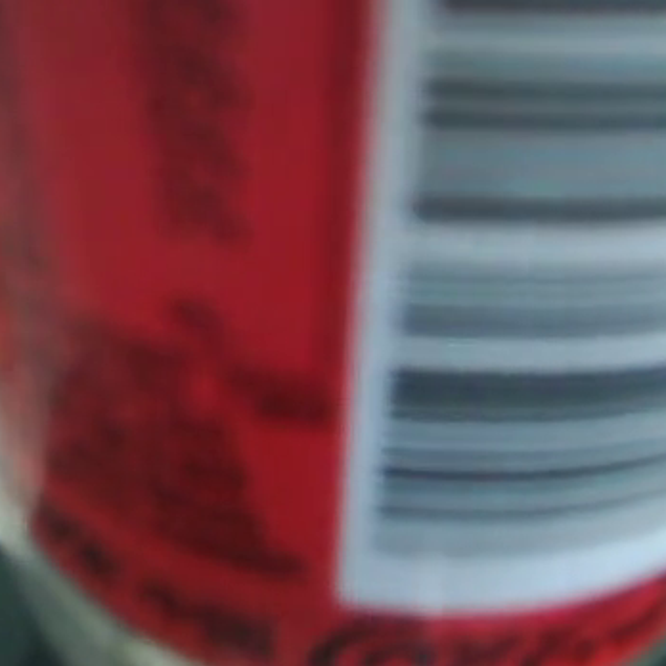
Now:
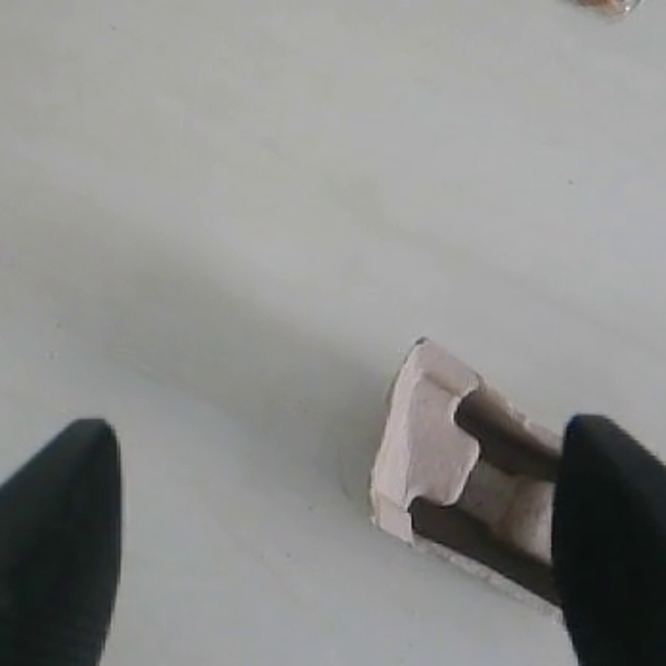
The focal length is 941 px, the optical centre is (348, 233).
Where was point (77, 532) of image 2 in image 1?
on the gripper
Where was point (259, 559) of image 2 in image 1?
out of view
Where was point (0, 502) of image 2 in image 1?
on the gripper
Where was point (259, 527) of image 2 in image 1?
out of view
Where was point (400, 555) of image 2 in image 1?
out of view
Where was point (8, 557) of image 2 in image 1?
on the gripper
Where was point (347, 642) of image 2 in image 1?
out of view
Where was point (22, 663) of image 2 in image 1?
on the gripper
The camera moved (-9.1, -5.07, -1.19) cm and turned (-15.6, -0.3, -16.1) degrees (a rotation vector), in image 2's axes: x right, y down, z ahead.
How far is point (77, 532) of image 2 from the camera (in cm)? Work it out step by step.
In image 1: it moves with the camera, so can't triangulate
Depth ≈ 9.9 cm
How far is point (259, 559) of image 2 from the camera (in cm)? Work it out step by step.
In image 1: out of view, so can't triangulate
Depth ≈ 37.4 cm
